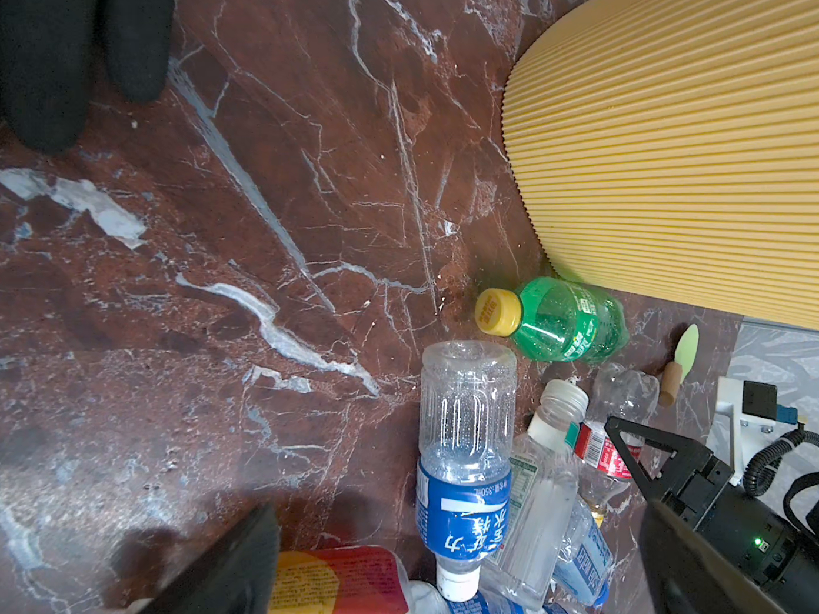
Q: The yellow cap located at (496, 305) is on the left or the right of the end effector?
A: Right, that's it.
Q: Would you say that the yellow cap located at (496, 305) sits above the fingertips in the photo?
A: Yes.
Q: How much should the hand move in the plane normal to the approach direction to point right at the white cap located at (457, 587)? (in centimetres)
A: The in-plane displacement from the gripper axis to the white cap located at (457, 587) amounts to 0.2 cm to the right and 19.3 cm down.
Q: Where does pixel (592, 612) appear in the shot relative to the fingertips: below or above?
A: In the shot, pixel (592, 612) is below the fingertips.
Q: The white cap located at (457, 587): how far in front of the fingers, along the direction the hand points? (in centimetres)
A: About 9.6 cm.
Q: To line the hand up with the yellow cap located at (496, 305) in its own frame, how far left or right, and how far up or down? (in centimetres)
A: It's 2.9 cm to the right and 3.5 cm down.
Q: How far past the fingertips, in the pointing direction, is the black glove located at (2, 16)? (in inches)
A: About 3.7 in along the axis.
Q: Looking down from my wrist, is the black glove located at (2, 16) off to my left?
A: Yes.
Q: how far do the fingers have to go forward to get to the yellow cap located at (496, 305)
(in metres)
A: About 0.176 m.
